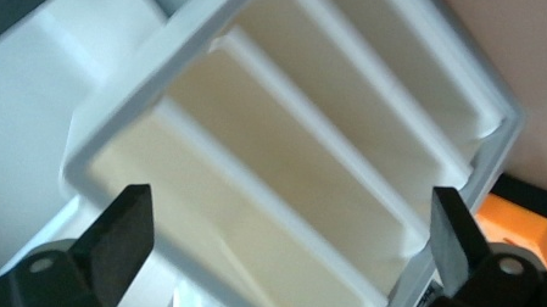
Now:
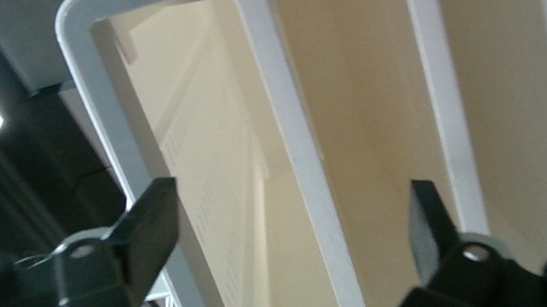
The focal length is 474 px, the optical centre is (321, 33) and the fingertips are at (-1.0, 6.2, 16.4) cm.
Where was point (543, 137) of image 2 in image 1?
[364, 91]
